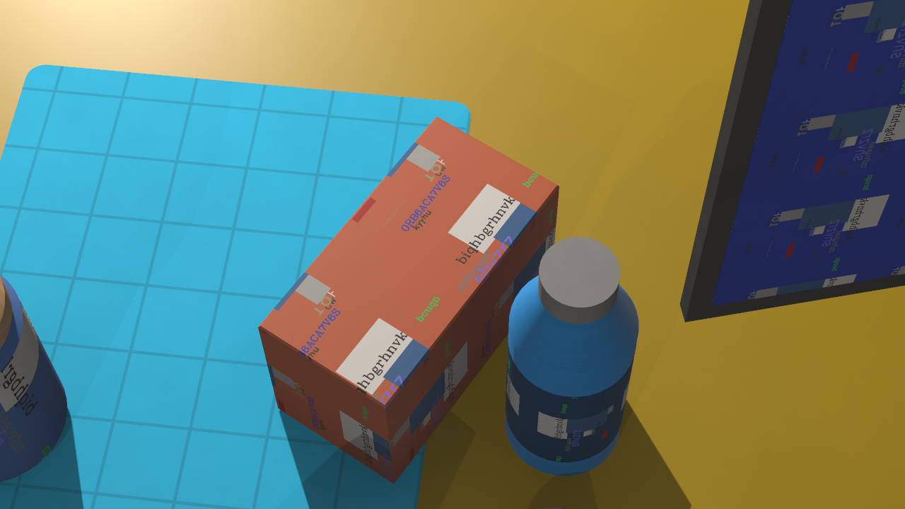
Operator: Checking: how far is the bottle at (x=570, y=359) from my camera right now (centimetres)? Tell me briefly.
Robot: About 61.6 cm.
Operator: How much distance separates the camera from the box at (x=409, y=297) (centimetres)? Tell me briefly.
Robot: 65.7 cm from the camera.
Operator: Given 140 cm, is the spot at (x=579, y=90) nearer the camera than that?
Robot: Yes.
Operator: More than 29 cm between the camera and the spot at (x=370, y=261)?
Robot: Yes.
